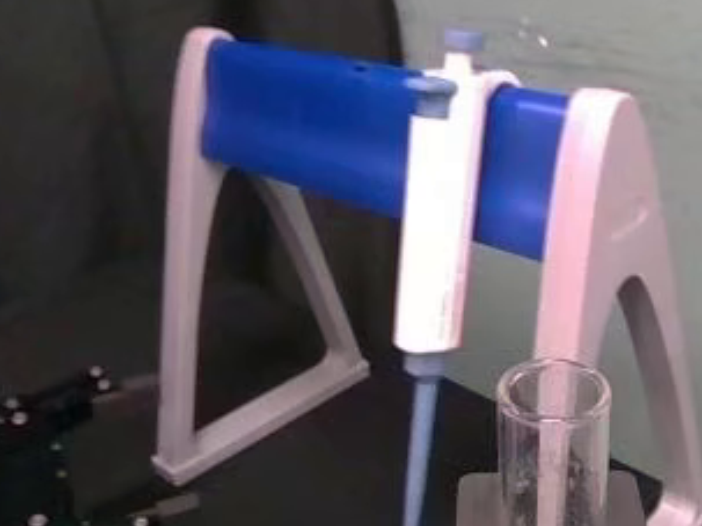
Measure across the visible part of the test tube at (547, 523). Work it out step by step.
Actual span: about 1.4 cm
Opposite edges: (506, 523), (601, 523)
Span in pixels = 601 - 506 = 95 px
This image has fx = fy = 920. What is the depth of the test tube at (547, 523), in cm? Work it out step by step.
Depth = focal length * actual span / span in pixels = 920 * 1.4 / 95 = 13.6 cm
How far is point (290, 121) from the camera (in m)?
0.481
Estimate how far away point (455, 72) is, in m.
0.376
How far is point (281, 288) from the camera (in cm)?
101.8
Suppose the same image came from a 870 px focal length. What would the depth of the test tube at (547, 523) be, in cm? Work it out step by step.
Depth = focal length * actual span / span in pixels = 870 * 1.4 / 95 = 12.8 cm
